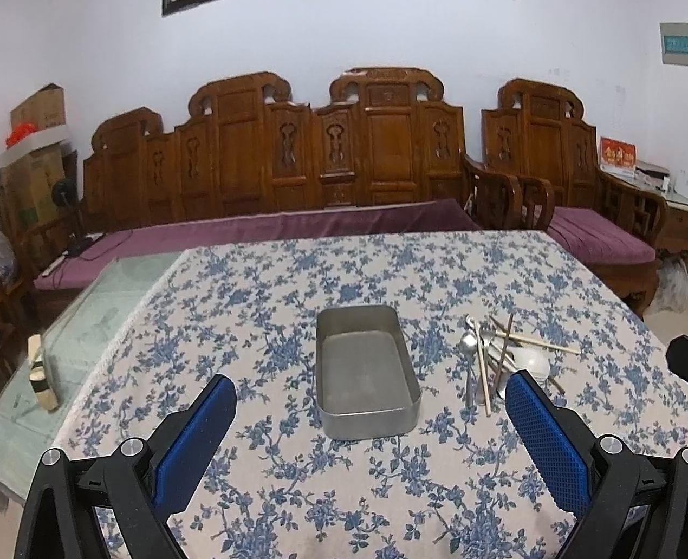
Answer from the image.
**Question:** Looking at this photo, what's the depth of pixel x=393, y=379?
**Answer:** 45.3 centimetres

**Question:** Between pixel x=440, y=464 and pixel x=329, y=41, how much farther out is the latter?
**Answer:** 93.7 centimetres

**Question:** Distance of the carved wooden bench seen at x=284, y=157 from the lens?
**Answer:** 145.3 centimetres

**Question:** How much farther off is pixel x=329, y=374 than pixel x=189, y=432?
**Answer:** 38.7 centimetres

